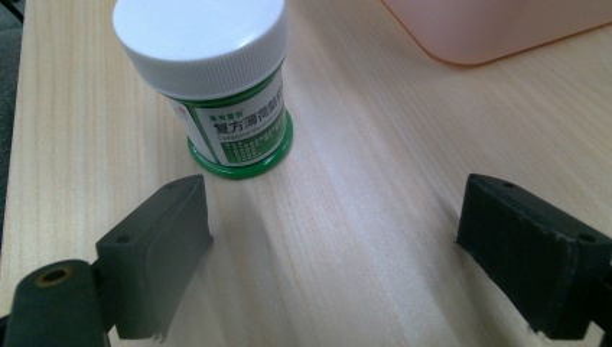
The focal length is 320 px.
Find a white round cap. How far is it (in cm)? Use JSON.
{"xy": [205, 46], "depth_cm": 6.5}
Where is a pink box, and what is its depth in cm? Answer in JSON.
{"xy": [468, 32], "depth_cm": 12.1}
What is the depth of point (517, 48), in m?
0.13
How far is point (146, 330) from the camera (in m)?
0.06
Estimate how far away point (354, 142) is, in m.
0.12
